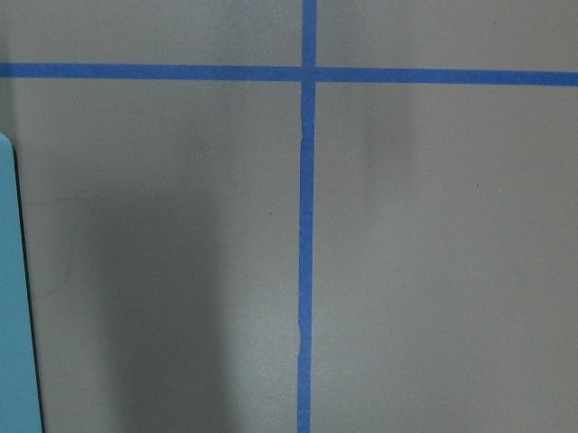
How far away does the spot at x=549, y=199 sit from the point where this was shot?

About 31.0 cm.

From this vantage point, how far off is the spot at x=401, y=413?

About 32.1 cm.

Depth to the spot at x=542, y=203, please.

About 31.0 cm.

